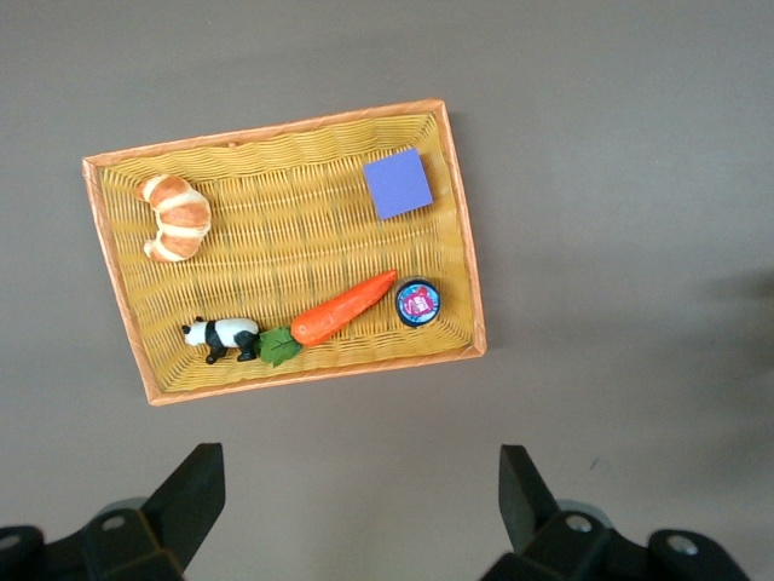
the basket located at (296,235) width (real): 277 mm
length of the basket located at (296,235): 395 mm
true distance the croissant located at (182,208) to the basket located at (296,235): 129 mm
